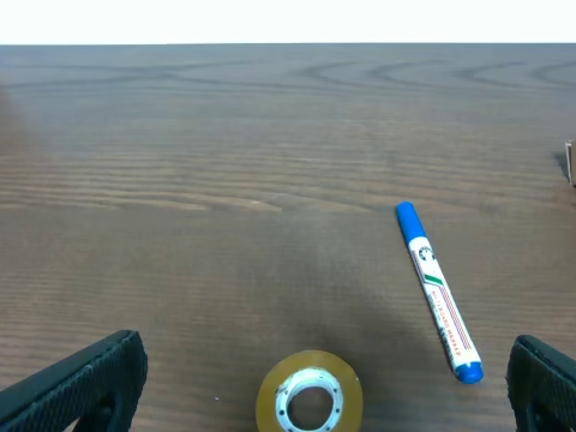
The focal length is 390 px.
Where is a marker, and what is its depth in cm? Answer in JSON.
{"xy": [453, 329], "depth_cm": 23.4}
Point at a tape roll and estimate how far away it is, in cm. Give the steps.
Position in the image: (311, 370)
Endpoints: (259, 391), (361, 391)
Size in pixels = 361 - 259 = 102 px
True size: about 5.4 cm
Distance from the camera = focal length * true size / size in pixels = 390 * 5.4 / 102 = 20.6 cm
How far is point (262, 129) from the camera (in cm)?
41.2
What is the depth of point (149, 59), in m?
0.539
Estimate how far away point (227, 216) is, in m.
0.323
